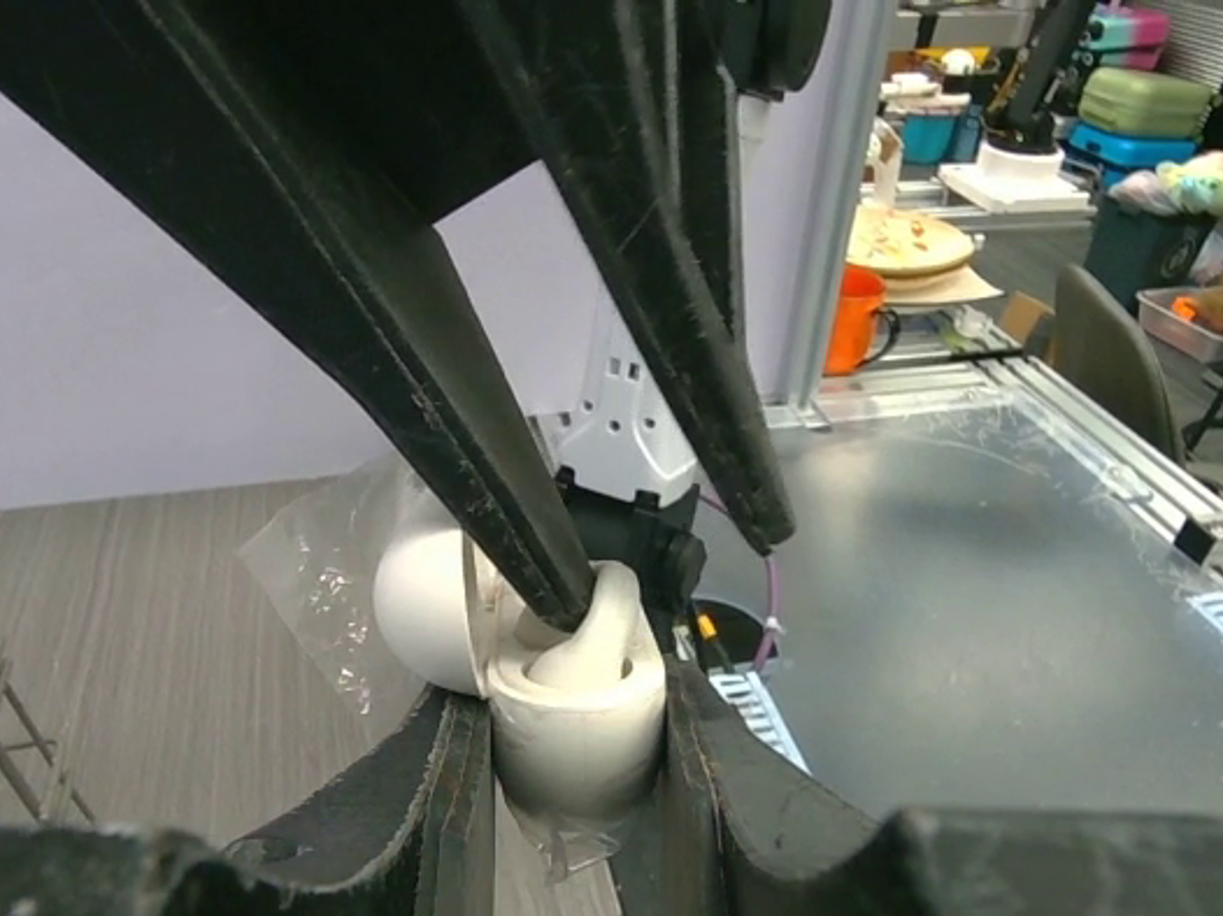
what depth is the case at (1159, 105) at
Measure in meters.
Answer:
3.6
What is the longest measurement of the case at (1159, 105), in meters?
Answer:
0.5
